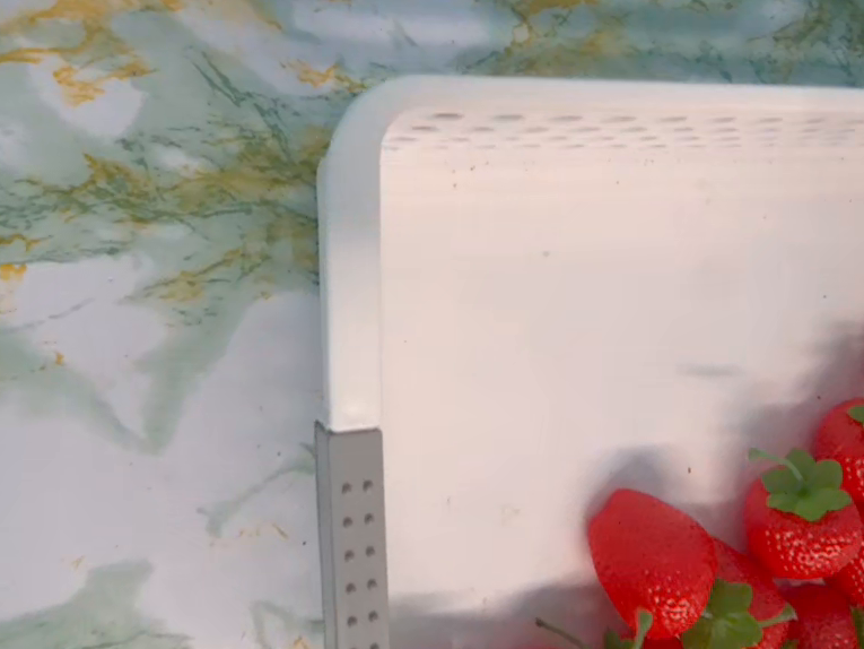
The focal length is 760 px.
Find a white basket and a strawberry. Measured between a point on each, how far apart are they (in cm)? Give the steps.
White basket: at (622, 268), depth ≈ 26.8 cm
Strawberry: at (652, 551), depth ≈ 25.3 cm
Difference across the image ≈ 8.9 cm
Depth difference = 26.8 - 25.3 = 1.5 cm
Distance = √(difference across the image² + depth difference²) = √(8.9² + 1.5²) = 9.0 cm
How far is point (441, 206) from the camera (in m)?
0.241
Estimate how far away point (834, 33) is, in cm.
29.8
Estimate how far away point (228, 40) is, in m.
0.215
